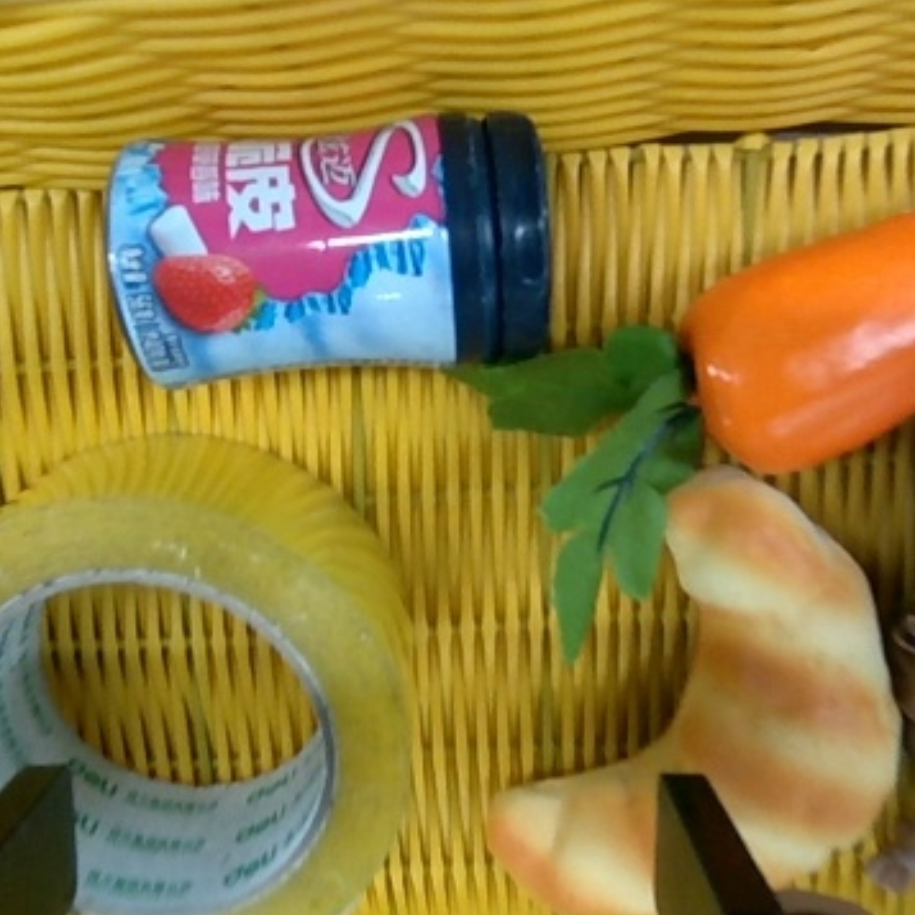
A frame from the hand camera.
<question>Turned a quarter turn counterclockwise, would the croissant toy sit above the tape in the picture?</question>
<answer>yes</answer>
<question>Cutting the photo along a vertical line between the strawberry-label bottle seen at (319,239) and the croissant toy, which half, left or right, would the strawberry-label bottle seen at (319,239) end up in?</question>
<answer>left</answer>
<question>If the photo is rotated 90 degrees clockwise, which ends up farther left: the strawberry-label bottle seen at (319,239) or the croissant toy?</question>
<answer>the croissant toy</answer>
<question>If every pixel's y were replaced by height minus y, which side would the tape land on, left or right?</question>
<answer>left</answer>
